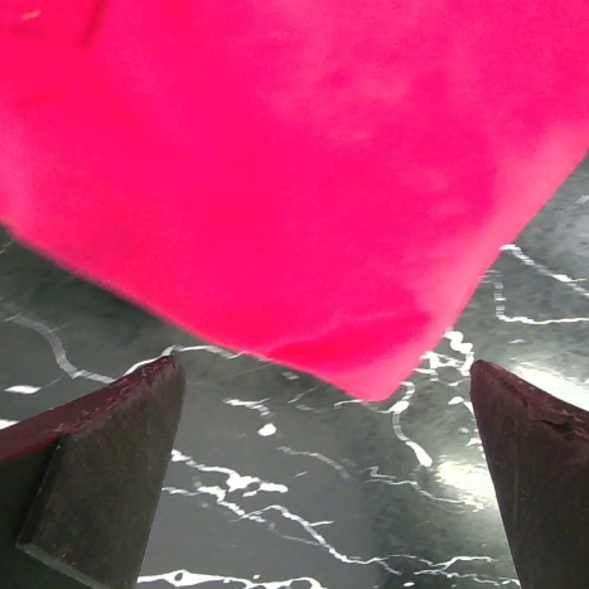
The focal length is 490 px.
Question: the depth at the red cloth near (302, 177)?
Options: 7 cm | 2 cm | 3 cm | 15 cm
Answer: 15 cm

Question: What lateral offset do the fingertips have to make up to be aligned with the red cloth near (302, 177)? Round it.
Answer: 1 cm left

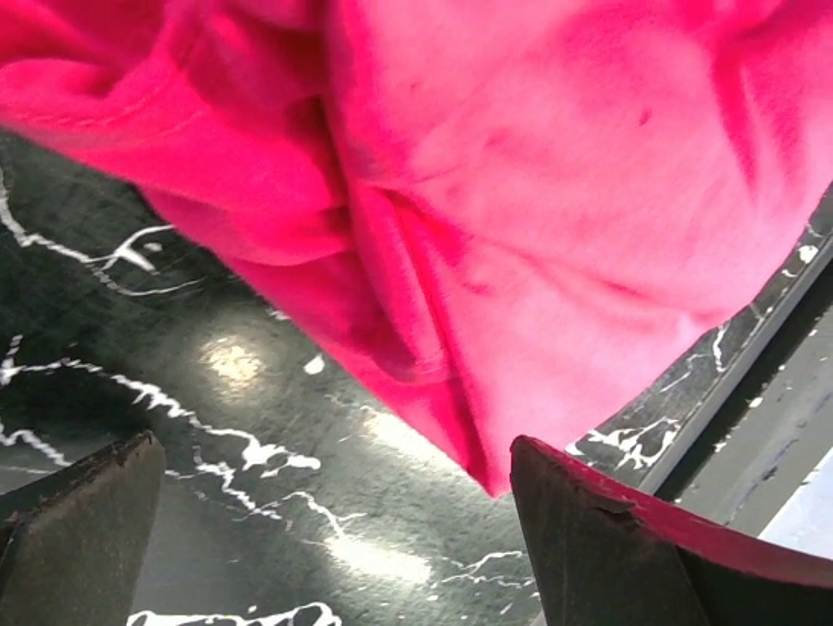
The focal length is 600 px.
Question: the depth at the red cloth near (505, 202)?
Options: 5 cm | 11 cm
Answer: 11 cm

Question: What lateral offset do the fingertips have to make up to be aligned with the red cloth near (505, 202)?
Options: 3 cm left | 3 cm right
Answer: 3 cm right

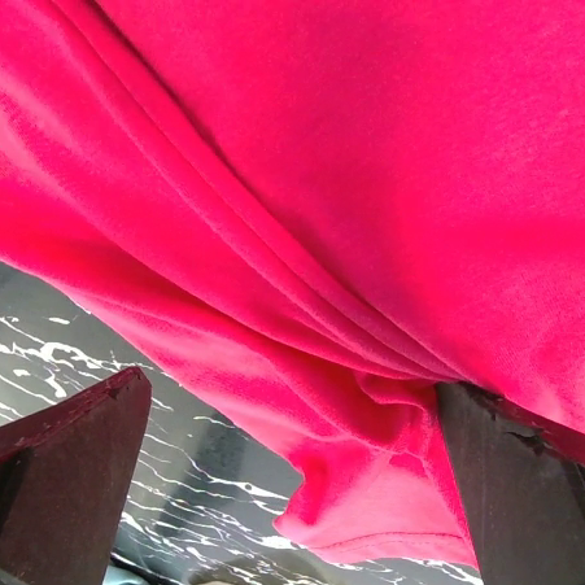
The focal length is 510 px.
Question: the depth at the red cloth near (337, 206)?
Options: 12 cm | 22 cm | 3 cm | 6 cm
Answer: 12 cm

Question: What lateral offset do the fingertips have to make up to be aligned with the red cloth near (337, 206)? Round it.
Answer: 1 cm right

